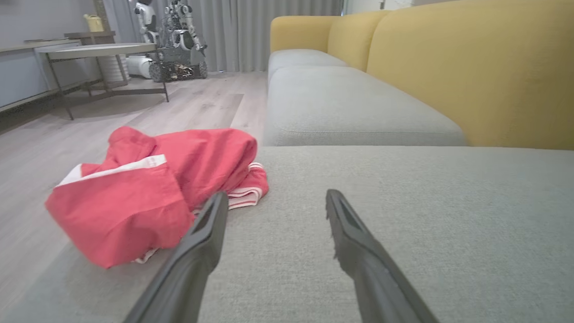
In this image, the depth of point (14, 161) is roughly 116.5 cm.
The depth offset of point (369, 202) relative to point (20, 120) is -140.9 cm.
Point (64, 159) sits 118.6 cm from the camera.
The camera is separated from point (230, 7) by 334.1 cm.
